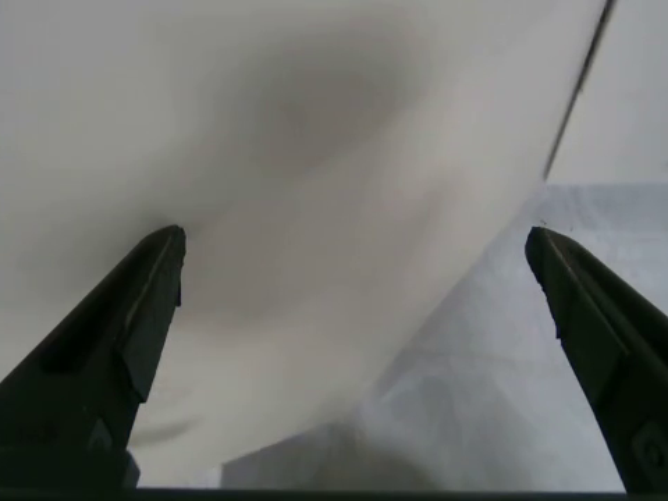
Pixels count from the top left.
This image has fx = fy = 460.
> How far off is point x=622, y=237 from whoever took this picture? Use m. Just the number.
0.679
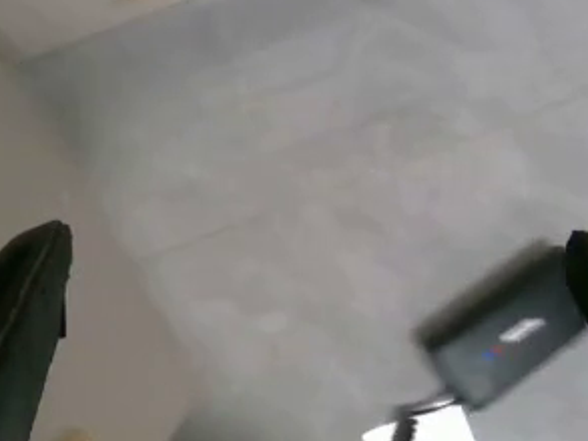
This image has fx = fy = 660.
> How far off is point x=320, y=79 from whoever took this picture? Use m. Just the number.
0.852
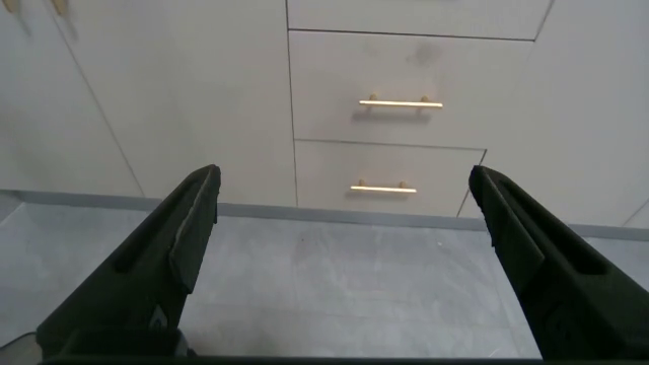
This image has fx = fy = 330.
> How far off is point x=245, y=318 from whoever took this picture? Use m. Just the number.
0.746
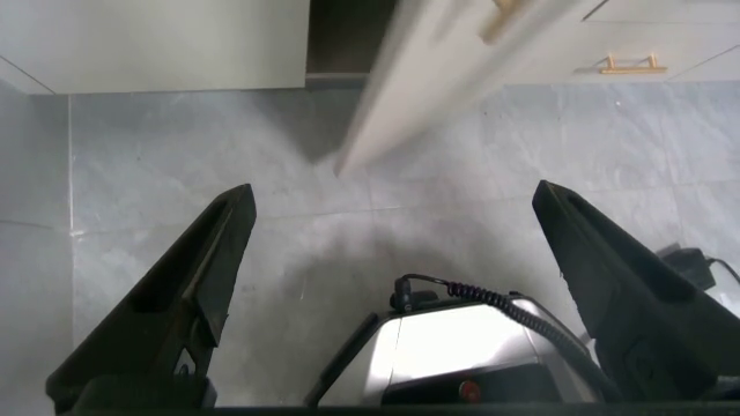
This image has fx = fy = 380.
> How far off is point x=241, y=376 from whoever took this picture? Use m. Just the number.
0.727
